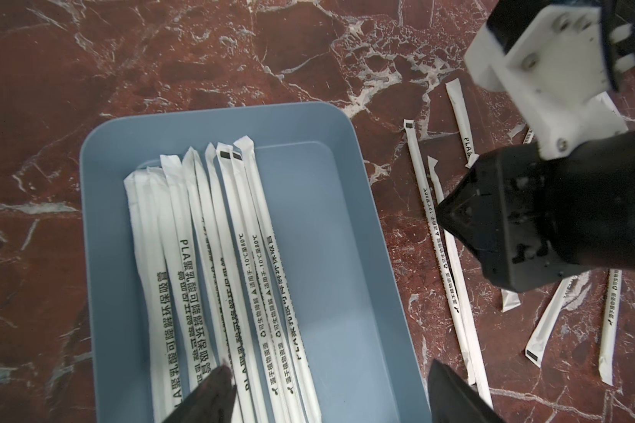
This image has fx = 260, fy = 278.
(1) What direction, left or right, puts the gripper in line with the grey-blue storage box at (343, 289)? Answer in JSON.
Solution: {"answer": "right"}
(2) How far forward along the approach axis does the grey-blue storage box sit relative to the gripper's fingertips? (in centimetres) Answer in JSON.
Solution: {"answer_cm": 11}
